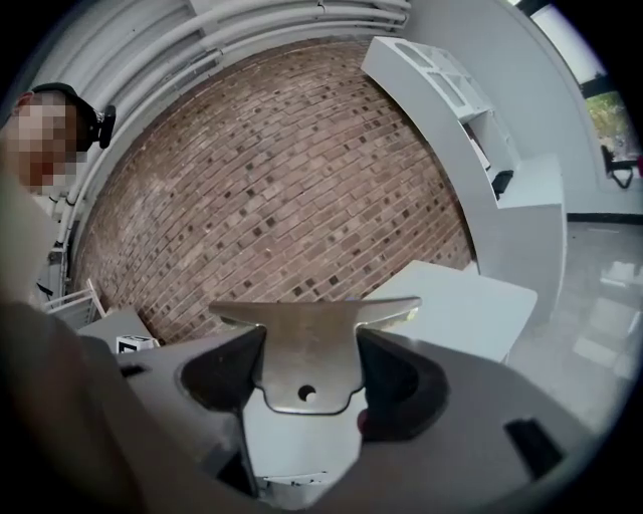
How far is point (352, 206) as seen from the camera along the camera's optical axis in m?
0.725

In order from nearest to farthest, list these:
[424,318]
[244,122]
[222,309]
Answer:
[222,309], [424,318], [244,122]

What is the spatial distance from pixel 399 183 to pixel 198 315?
1357mm

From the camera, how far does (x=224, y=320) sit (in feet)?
0.309

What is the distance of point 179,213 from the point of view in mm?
632

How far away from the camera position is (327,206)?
2.338 ft

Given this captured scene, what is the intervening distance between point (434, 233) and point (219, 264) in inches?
48.65

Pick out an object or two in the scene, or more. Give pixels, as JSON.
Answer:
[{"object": "flat T-shaped metal plate", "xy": [306, 351]}]

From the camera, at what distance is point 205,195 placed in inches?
25.22

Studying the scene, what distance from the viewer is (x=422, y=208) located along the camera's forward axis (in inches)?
30.32

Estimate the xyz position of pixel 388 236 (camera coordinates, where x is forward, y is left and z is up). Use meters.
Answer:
(0.764, -0.385, 0.110)

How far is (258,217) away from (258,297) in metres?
0.398

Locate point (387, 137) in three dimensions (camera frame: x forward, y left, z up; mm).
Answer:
(700, -413, 697)

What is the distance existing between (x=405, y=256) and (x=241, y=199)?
915 mm

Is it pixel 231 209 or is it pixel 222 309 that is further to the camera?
pixel 231 209

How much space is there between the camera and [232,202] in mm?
662

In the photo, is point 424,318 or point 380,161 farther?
point 380,161

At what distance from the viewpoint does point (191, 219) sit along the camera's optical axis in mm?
646
